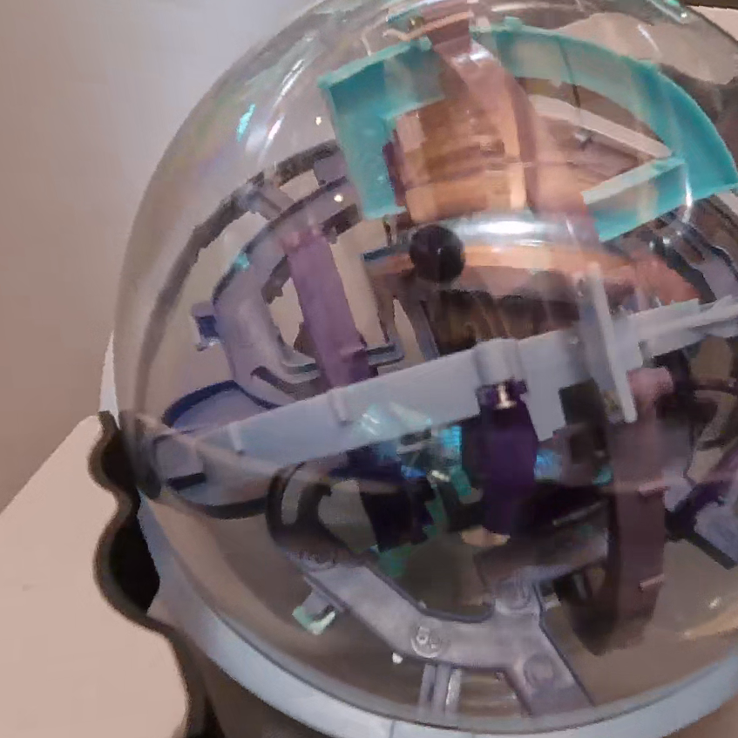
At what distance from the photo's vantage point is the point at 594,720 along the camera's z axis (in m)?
0.11

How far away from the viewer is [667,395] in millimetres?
101

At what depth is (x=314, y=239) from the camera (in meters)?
0.12

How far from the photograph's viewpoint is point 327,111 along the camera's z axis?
125 mm

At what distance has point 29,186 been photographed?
32.3cm

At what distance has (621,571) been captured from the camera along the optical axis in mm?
102

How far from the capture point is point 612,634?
0.341ft

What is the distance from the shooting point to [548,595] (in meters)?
0.10
